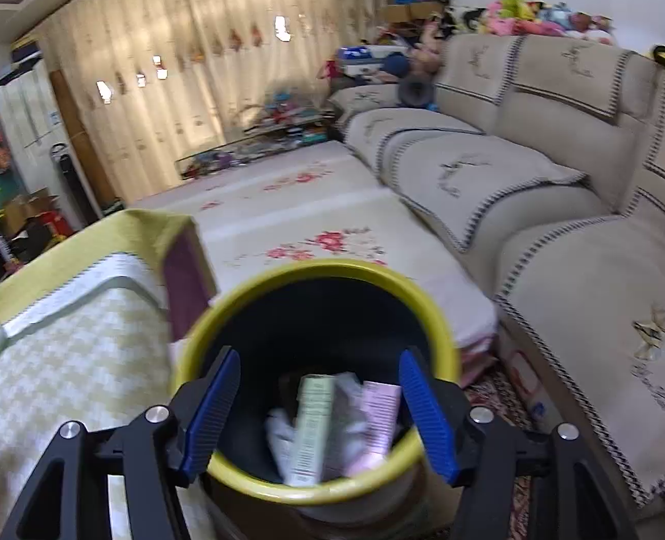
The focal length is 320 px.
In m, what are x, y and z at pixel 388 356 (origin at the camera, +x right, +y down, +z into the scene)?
(0.061, 0.094, 0.333)

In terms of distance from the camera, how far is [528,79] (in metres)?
1.012

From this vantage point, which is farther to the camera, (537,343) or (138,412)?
(537,343)

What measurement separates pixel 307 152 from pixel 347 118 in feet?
1.549

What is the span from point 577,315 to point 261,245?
1.155m

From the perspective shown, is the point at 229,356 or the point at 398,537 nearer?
the point at 229,356

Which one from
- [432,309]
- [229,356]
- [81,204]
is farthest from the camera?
[81,204]

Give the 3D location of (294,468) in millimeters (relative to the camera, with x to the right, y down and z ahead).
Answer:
(-34, 187, 255)

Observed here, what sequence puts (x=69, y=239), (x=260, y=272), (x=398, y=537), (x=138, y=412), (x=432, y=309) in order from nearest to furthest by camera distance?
(x=138, y=412), (x=432, y=309), (x=69, y=239), (x=398, y=537), (x=260, y=272)

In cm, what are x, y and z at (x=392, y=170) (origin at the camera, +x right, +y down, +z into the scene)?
(26.3, -43.5, 131.4)

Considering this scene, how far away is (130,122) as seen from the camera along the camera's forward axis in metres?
2.143

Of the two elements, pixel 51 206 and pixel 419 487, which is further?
pixel 51 206

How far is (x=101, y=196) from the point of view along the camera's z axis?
2.171 metres

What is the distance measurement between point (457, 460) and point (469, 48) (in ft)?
6.370

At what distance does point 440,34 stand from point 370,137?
1.071 metres

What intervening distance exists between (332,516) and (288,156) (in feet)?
7.372

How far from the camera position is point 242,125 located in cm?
252.1

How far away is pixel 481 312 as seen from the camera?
0.821 m

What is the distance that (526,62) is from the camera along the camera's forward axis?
0.990 m

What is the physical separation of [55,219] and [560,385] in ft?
9.608

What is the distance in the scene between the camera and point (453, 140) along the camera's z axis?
1125 mm

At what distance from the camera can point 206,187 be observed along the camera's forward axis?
81.60 inches

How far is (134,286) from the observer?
0.975 feet
